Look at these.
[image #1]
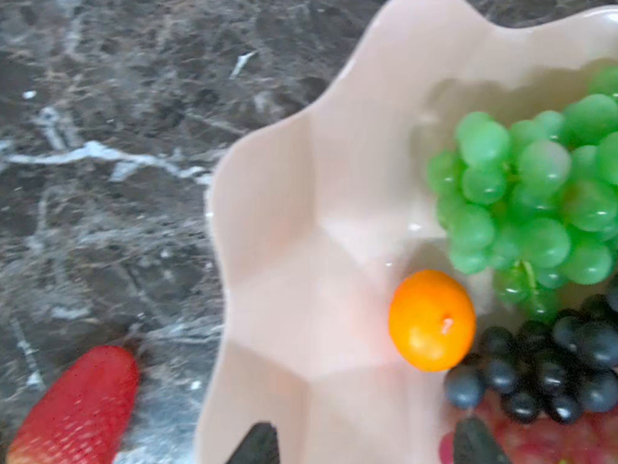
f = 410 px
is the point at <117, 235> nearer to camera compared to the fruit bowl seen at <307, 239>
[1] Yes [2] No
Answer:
[2]
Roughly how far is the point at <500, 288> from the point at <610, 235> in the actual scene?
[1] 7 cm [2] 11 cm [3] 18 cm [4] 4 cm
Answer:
[1]
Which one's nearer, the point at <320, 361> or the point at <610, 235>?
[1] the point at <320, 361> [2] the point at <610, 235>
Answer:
[2]
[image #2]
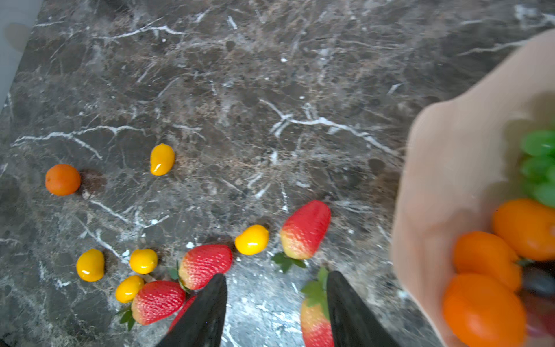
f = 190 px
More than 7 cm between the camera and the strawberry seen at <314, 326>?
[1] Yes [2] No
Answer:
[1]
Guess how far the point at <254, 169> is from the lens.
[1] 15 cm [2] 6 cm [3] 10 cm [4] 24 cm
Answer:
[4]
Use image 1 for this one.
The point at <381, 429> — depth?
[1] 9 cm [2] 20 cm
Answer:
[2]
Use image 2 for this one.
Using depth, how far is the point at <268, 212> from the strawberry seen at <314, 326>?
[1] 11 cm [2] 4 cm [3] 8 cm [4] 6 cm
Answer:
[1]
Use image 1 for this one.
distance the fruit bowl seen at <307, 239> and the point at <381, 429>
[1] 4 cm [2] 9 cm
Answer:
[2]
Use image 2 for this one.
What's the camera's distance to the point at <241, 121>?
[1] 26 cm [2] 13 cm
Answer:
[1]
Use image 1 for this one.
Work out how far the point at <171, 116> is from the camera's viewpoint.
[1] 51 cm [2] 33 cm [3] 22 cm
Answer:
[3]
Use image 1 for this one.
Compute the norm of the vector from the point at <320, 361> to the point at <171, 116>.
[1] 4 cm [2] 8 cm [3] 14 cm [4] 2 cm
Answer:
[3]
